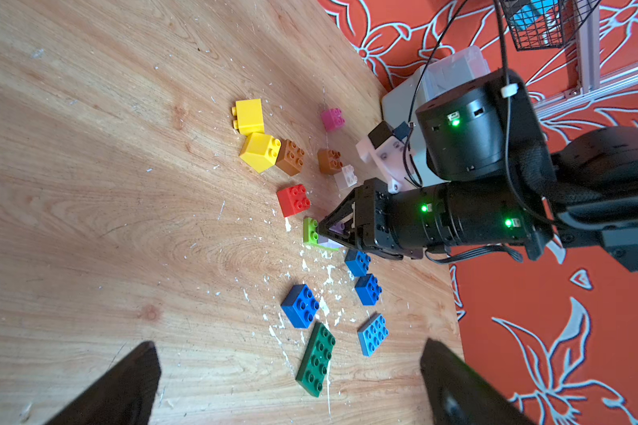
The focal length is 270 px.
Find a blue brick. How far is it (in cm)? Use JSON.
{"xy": [301, 304], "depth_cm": 30.2}
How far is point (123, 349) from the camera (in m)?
0.189
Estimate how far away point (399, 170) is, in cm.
31.7
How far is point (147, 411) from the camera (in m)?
0.090
